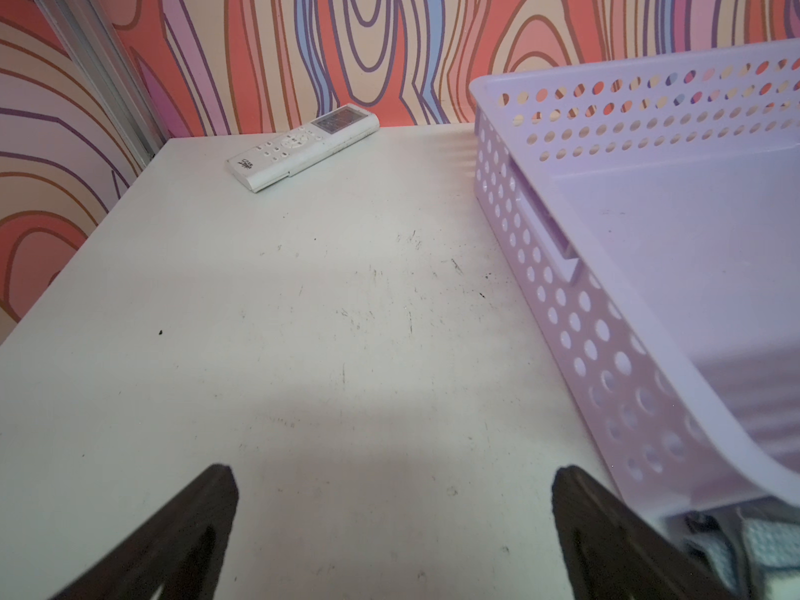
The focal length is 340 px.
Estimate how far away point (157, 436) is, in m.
0.180
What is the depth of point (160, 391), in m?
0.197
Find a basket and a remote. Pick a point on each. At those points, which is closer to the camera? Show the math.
Basket: at (690, 217), depth ≈ 25.7 cm
Remote: at (302, 145), depth ≈ 33.3 cm
Depths: 25.7 < 33.3
Closer: basket
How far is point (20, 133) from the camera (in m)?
0.282
